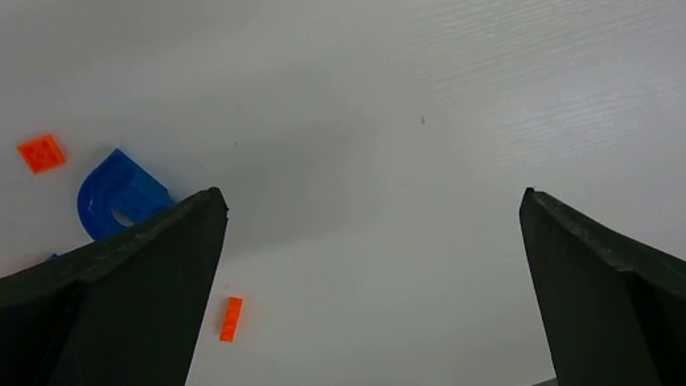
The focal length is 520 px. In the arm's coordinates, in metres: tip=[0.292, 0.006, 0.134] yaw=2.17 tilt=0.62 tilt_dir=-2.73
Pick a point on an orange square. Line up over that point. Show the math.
Orange square: at (42, 154)
Going straight down, the gripper lands at: (347, 109)
Offset right in the image ≈ -0.152 m
Offset up in the image ≈ -0.017 m
Image right, in the arm's axes = (cos(yaw), sin(yaw)) = (cos(2.17), sin(2.17)) = (-0.564, 0.826)
Image up, in the arm's axes = (-sin(yaw), cos(yaw)) = (-0.826, -0.564)
Move = offset right × image right + offset up × image up = -0.152 × (-0.564, 0.826) + (-0.017) × (-0.826, -0.564) = (0.100, -0.116) m
New position = tip + move = (0.292, 0.006) + (0.100, -0.116) = (0.392, -0.110) m
Length of the move = √(0.100² + (-0.116)²) = 0.153 m
Already lined up (within 0.02 m)? 0.153 ≥ 0.02, so no
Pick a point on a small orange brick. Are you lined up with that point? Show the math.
Small orange brick: at (234, 303)
Going straight down, the gripper lands at: (347, 109)
Offset right in the image ≈ -0.068 m
Offset up in the image ≈ -0.111 m
Image right, in the arm's axes = (cos(yaw), sin(yaw)) = (cos(2.17), sin(2.17)) = (-0.564, 0.826)
Image up, in the arm's axes = (-sin(yaw), cos(yaw)) = (-0.826, -0.564)
Move = offset right × image right + offset up × image up = -0.068 × (-0.564, 0.826) + (-0.111) × (-0.826, -0.564) = (0.130, 0.006) m
New position = tip + move = (0.292, 0.006) + (0.130, 0.006) = (0.422, 0.012) m
Length of the move = √(0.130² + 0.006²) = 0.130 m
Lined up (within 0.02 m)? 0.130 ≥ 0.02, so no
